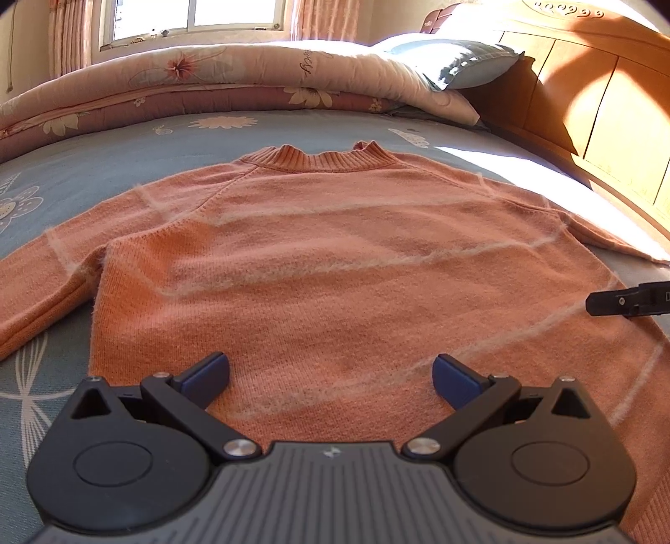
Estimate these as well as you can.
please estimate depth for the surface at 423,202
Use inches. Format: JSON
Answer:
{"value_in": 12.4}
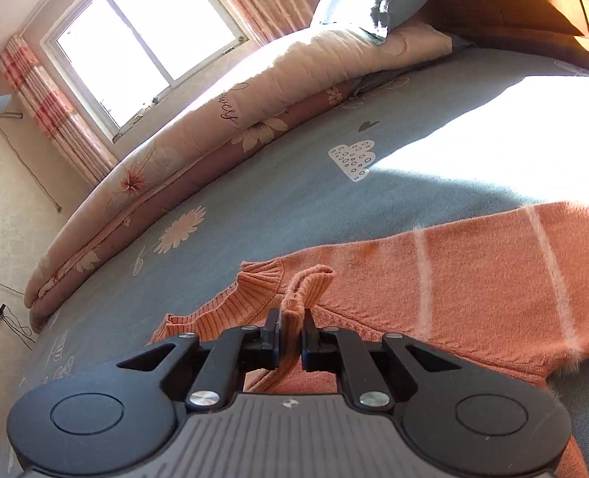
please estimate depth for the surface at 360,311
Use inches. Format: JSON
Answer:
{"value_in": 8.4}
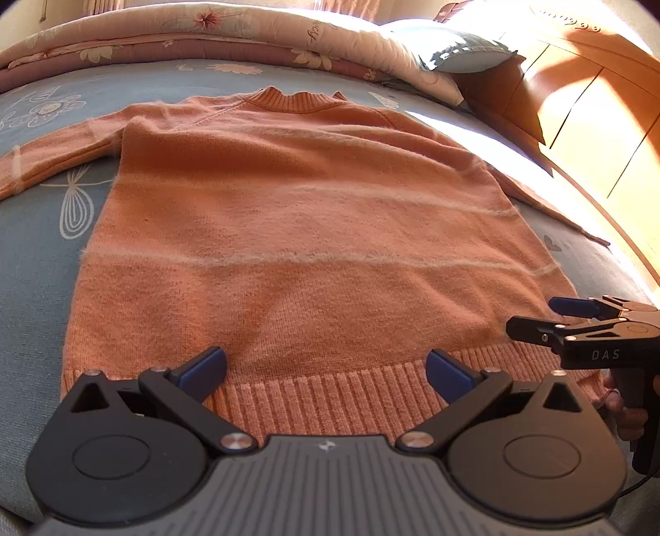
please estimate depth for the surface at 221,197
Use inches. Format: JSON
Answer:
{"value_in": 9.0}
